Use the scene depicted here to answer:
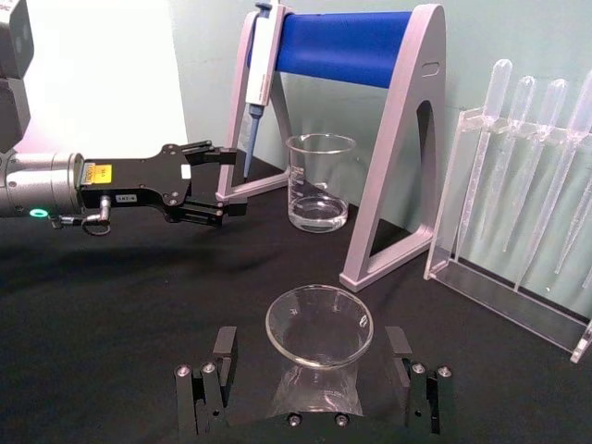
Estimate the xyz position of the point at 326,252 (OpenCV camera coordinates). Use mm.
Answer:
(42, 38, 461)

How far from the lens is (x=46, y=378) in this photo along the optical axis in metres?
0.292

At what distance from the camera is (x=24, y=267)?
1.397 feet

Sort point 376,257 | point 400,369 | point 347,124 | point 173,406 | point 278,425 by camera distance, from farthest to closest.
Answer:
1. point 347,124
2. point 376,257
3. point 173,406
4. point 400,369
5. point 278,425

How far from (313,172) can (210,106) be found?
0.512 meters

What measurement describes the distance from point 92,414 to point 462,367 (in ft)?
0.964

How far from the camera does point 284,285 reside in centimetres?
40.1

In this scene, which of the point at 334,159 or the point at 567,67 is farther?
the point at 334,159

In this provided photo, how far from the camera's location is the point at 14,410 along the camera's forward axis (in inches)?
10.58

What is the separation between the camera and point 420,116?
374mm

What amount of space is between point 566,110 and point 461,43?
0.142 metres

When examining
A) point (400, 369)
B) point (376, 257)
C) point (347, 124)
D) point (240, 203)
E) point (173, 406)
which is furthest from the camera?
point (347, 124)

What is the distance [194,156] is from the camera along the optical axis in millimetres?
380

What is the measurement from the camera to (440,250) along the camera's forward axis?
1.319ft

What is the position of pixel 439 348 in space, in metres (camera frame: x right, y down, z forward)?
(0.130, 0.113, 0.323)

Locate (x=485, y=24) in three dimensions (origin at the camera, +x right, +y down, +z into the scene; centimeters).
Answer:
(18.9, -19.5, 35.6)

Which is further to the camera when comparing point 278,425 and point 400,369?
point 400,369

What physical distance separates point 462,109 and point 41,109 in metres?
0.900

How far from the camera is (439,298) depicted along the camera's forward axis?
1.252 ft

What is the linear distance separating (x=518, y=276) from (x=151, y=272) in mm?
416

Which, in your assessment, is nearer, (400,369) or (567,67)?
(400,369)

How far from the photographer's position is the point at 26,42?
24.1 cm

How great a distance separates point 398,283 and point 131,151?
2.771 feet
